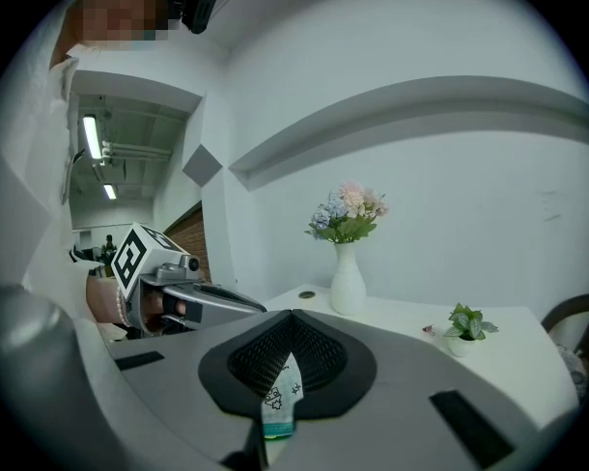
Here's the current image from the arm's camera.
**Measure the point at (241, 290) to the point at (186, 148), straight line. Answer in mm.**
Approx. 1102 mm.

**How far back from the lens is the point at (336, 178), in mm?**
Approx. 619 mm.

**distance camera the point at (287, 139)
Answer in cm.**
Approx. 65.1 cm.

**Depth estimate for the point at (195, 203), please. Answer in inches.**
Approx. 50.1 in.

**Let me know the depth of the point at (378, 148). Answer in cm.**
Approx. 50.1 cm.

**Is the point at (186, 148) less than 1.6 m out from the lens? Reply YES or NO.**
YES.

